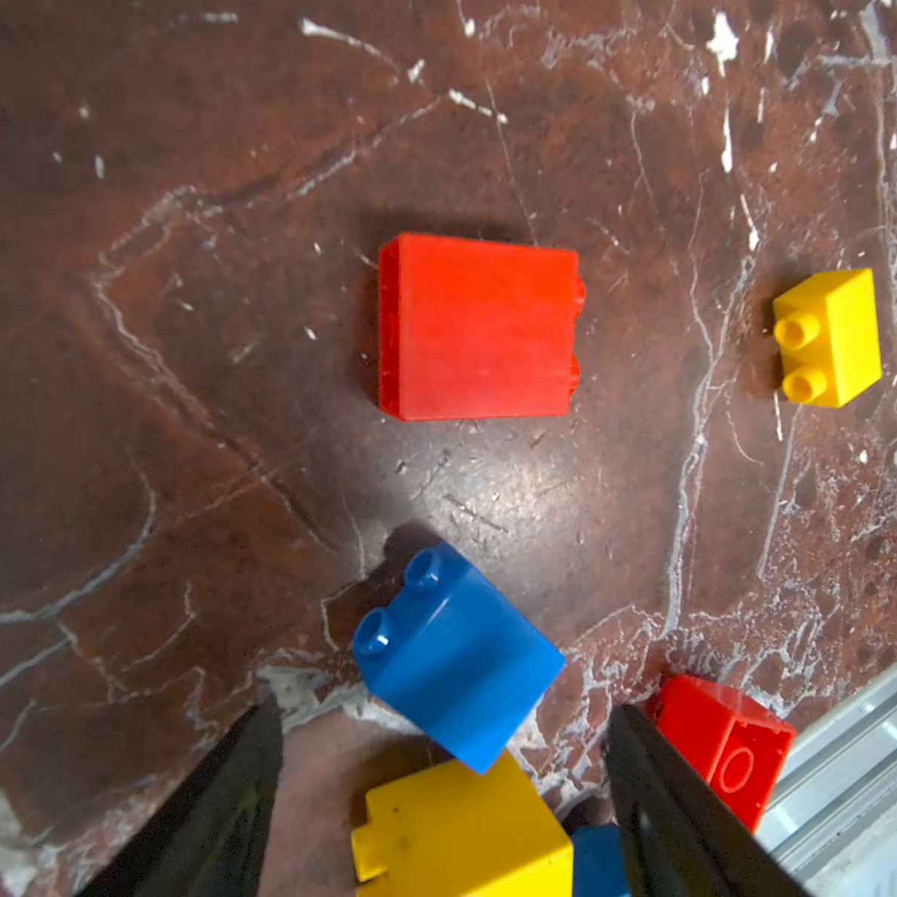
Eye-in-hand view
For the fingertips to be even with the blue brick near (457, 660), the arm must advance 0.6 inches.
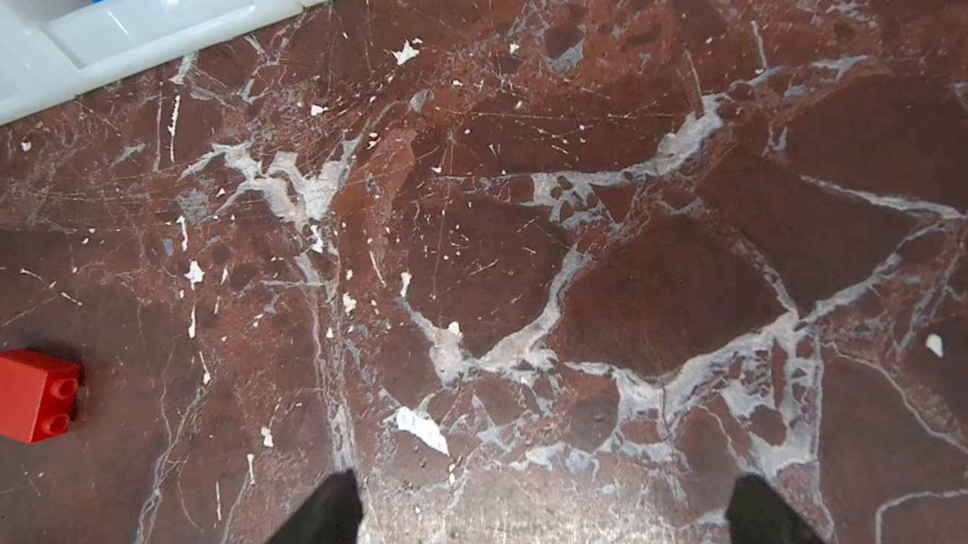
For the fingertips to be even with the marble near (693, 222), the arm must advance 4.7 inches.
